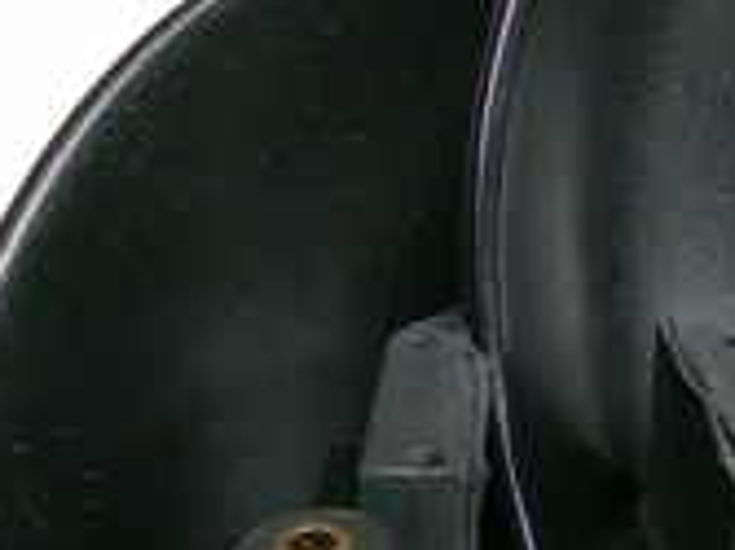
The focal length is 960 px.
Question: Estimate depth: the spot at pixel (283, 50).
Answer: 13.1 cm

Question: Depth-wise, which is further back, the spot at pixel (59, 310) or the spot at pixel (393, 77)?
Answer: the spot at pixel (393, 77)

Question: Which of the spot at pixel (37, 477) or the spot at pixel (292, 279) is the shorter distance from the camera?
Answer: the spot at pixel (37, 477)

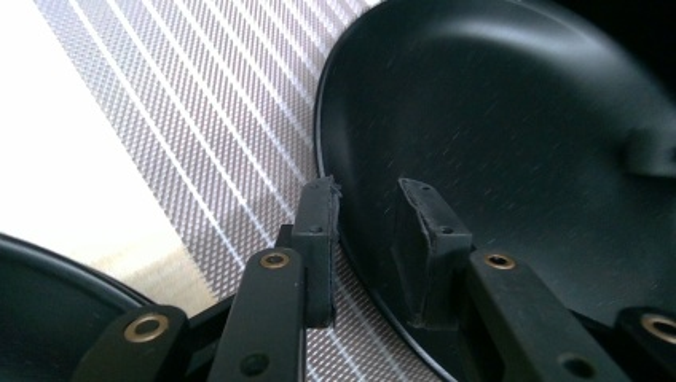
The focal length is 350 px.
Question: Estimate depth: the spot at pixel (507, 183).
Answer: 16.4 cm

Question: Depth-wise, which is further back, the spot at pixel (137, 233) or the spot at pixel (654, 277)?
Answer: the spot at pixel (654, 277)

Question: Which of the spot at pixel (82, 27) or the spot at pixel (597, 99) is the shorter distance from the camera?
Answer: the spot at pixel (82, 27)

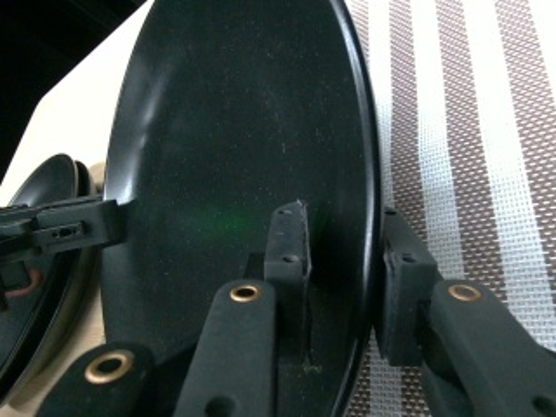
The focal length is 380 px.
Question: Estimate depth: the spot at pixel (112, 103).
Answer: 42.8 cm

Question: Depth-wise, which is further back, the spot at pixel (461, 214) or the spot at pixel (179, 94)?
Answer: the spot at pixel (179, 94)

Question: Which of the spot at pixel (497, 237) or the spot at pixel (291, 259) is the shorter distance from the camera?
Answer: the spot at pixel (291, 259)

